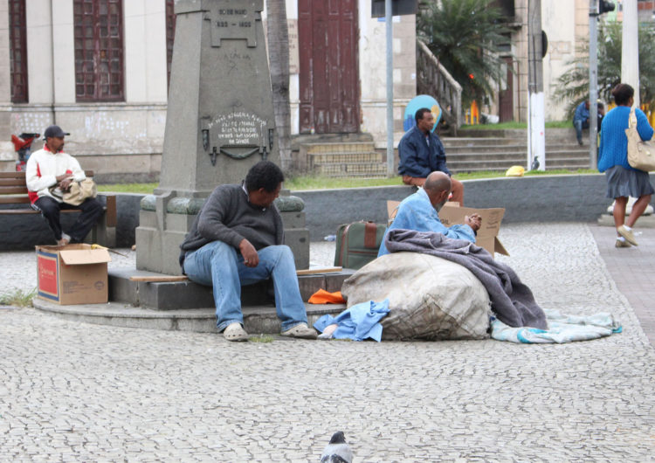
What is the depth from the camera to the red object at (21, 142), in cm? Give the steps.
Opposite edges: (10, 140), (33, 140)
Real size across the view ≈ 38.8 cm
Apparent size = 33 − 10 = 23 px
Focal length ≈ 2200 px
Depth = focal length × real size / apparent size = 2200 × 38.8 / 23 = 3711.3 cm
